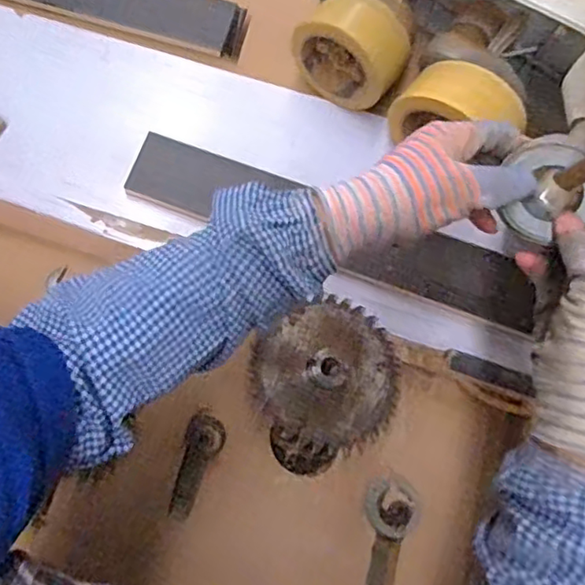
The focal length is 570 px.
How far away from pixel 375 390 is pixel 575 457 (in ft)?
0.751

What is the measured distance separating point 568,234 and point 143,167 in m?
0.400

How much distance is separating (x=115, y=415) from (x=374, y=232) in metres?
0.184

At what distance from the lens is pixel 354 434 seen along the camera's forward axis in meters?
0.585

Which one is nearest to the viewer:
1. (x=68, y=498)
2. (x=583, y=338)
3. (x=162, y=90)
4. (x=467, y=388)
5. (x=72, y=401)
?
(x=72, y=401)

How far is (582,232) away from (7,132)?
55.4cm

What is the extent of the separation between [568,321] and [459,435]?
25.0 centimetres

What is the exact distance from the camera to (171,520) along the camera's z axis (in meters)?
0.561

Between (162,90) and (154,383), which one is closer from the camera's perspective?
(154,383)

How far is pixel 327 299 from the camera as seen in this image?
60.0 cm

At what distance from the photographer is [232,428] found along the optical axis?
574 mm

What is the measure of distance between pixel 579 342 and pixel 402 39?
0.347 meters

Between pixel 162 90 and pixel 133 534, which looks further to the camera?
pixel 162 90

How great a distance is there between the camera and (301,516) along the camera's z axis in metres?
0.579

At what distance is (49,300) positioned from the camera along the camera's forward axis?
335 millimetres

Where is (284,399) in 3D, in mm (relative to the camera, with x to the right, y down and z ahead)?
(-12, 95, 580)

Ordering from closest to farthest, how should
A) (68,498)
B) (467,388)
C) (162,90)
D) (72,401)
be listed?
(72,401) → (68,498) → (467,388) → (162,90)

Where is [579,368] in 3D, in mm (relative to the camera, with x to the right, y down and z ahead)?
(153, 36, 360)

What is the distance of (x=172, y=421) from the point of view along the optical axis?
1.852 feet

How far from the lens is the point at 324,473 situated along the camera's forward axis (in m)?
0.583

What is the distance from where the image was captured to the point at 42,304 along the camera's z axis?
1.092 ft

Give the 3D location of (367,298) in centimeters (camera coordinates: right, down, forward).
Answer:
(7.0, 0.0, 60.8)

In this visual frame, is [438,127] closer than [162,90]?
Yes
